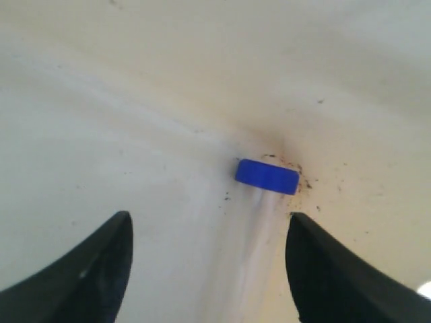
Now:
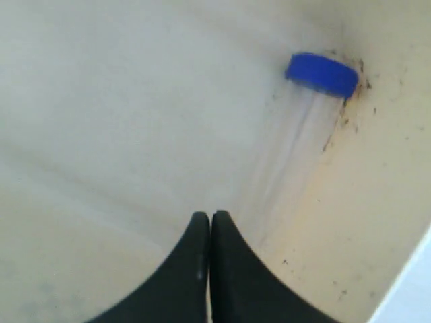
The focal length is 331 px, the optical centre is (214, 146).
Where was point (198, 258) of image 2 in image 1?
on the gripper
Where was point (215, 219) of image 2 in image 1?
on the gripper
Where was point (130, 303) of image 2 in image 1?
on the gripper
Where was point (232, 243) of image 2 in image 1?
on the gripper
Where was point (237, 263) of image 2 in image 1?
on the gripper
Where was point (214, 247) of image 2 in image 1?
on the gripper
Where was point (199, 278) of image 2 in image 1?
on the gripper
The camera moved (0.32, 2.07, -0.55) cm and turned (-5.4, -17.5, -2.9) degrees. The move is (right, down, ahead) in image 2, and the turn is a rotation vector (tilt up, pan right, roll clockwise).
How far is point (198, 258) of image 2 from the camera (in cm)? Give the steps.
Same point in image 1: it moves with the camera, so can't triangulate
Depth by eye ≈ 8.5 cm
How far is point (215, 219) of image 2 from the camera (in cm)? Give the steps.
Same point in image 1: it moves with the camera, so can't triangulate
Depth by eye ≈ 11.0 cm
